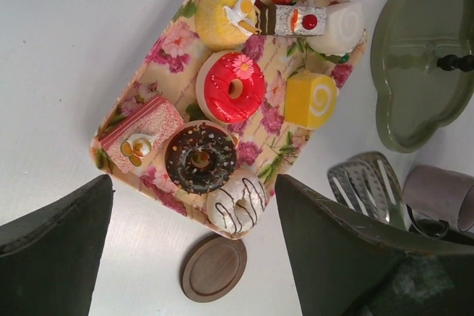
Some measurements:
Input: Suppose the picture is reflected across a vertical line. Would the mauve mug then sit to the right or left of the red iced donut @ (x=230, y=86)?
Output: left
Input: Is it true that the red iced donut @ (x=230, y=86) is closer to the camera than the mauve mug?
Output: yes
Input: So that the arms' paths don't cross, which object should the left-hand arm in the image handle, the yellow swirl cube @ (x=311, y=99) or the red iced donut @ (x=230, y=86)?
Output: the red iced donut
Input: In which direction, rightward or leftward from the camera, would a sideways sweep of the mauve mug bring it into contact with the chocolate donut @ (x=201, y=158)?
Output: leftward
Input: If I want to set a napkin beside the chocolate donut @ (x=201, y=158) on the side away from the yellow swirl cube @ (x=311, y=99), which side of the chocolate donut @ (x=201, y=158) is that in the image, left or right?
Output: left
